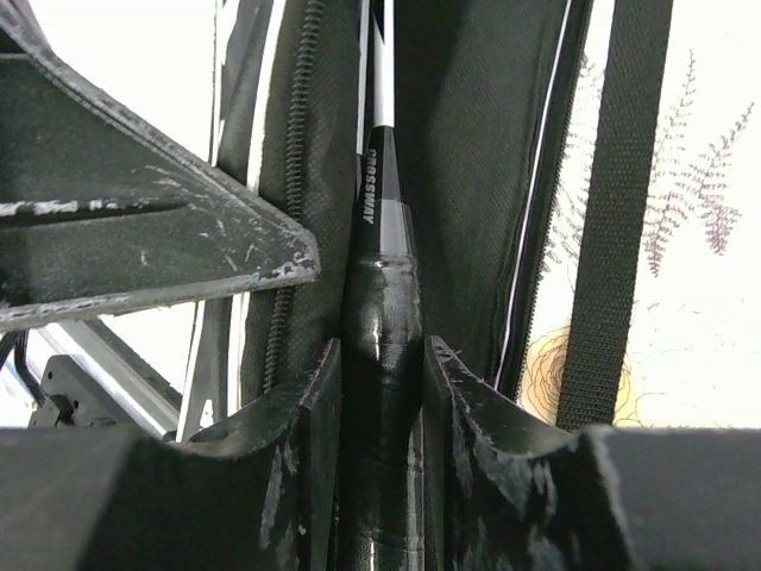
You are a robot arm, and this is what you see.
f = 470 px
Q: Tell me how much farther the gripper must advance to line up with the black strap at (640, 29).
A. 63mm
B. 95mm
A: B.
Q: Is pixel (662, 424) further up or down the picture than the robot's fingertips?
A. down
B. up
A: A.
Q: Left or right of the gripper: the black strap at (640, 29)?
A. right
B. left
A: A.
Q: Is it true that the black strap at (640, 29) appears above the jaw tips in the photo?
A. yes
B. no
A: A.
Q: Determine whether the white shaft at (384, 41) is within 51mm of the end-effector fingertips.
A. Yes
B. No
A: B.
